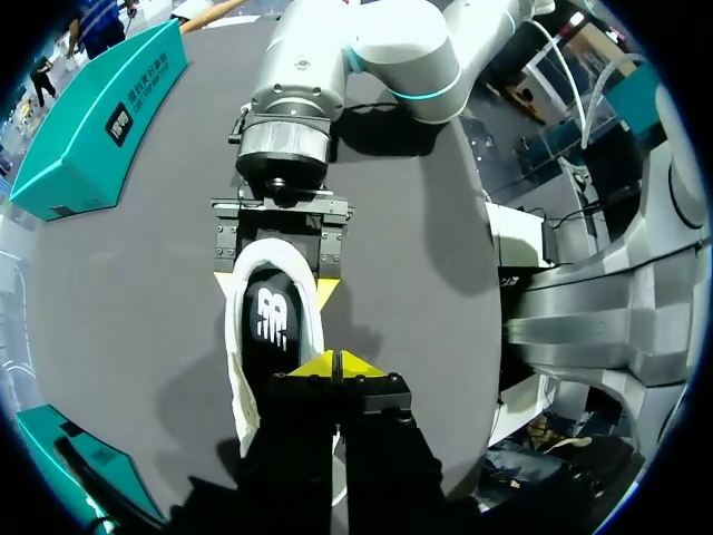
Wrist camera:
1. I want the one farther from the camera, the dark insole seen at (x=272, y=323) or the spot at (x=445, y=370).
spot at (x=445, y=370)
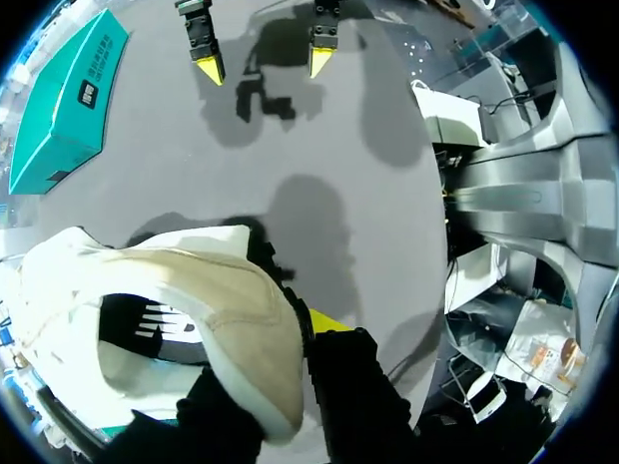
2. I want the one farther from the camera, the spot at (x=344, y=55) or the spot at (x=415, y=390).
spot at (x=415, y=390)
